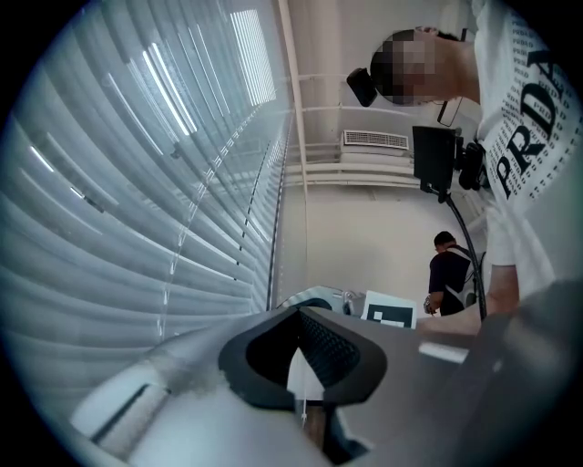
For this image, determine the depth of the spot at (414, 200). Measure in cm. That's 177.6 centimetres.
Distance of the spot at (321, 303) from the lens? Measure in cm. Depth: 20.1 centimetres.
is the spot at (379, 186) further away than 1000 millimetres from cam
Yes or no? Yes
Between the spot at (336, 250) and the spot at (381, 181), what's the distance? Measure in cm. They're about 107.9 centimetres apart.
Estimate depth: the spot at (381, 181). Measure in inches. Maybe 61.4 inches.
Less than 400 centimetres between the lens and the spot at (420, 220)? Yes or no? Yes
